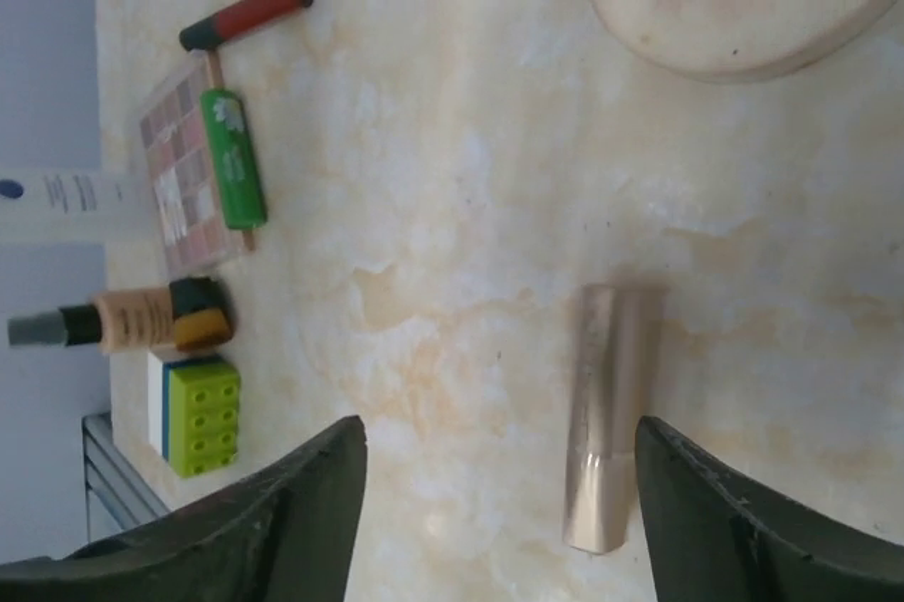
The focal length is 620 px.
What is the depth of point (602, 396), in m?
0.200
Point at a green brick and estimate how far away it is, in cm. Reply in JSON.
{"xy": [200, 413], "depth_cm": 34.7}
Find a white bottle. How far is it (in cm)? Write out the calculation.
Pixel: (43, 189)
Edges: (36, 168), (36, 244)
Apparent span = 244 − 168 = 76 px
True span ≈ 4.3 cm
Distance = focal length × true span ÷ apparent span = 620 × 4.3 ÷ 76 = 35.1 cm
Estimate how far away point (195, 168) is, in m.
0.340
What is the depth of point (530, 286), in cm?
21.5
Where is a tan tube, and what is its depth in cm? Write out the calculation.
Pixel: (610, 413)
Edges: (595, 554), (622, 286)
Apparent span = √((622 − 595)² + (554 − 286)²) = 269 px
True span ≈ 9.1 cm
Distance = focal length × true span ÷ apparent span = 620 × 9.1 ÷ 269 = 21.0 cm
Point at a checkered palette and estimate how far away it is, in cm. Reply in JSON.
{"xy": [191, 164], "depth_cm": 34.2}
